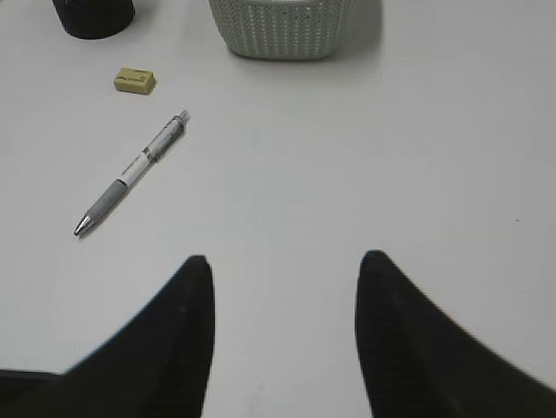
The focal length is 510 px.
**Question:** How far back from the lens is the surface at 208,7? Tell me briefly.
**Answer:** About 56.9 centimeters from the camera.

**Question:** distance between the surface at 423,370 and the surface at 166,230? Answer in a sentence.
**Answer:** My estimate is 34.3 centimeters.

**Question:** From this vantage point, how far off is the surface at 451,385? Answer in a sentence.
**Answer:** I'd say 7.0 centimeters.

